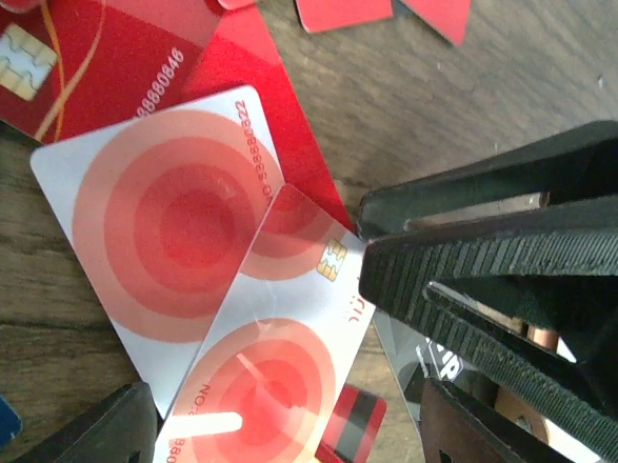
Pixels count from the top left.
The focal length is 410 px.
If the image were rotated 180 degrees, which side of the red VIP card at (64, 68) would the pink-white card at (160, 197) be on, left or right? left
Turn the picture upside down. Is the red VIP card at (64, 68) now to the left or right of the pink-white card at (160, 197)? right
